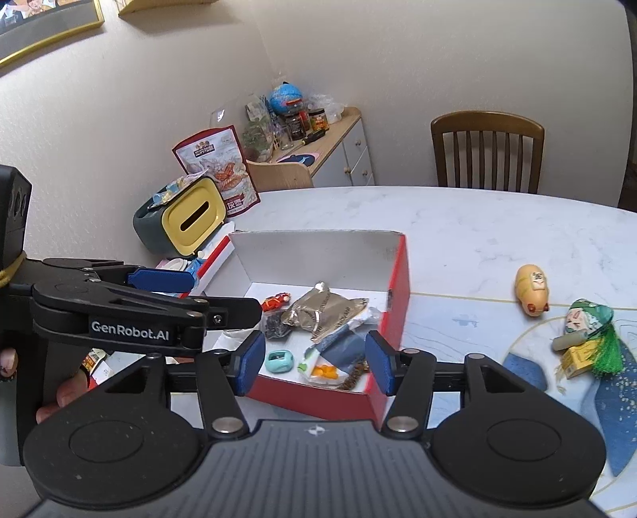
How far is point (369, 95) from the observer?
105.9 centimetres

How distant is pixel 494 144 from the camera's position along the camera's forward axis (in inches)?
36.30

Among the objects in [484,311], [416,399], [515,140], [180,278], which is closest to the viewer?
[416,399]

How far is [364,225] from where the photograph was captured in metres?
0.568

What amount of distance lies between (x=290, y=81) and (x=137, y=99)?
0.733 meters

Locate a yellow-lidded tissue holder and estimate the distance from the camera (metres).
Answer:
[191,215], 0.616 metres

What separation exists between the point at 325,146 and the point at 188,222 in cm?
50.0

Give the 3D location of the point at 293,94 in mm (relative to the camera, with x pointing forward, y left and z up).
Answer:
(1062, 89, 692)

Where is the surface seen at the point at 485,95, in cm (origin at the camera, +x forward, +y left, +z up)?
(86.8, -64.8, 65.3)

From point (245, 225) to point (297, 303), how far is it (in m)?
0.349

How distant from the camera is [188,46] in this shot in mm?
691

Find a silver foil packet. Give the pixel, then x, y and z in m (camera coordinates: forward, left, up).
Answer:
(327,307), at (0.383, -0.014, -0.053)

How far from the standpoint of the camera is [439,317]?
37.0cm

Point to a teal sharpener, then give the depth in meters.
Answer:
(280, 361), 0.363 meters

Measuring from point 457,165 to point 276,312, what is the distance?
0.982m

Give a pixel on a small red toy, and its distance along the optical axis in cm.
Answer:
[275,302], 44.3 cm

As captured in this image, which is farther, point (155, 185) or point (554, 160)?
point (554, 160)

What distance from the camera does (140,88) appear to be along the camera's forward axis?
0.589 m

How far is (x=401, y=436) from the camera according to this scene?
0.174ft

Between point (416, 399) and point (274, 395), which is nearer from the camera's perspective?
point (416, 399)

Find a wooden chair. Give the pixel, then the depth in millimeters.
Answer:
(487, 122), 858 millimeters

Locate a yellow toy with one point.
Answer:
(532, 291)

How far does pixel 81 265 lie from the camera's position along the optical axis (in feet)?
0.529
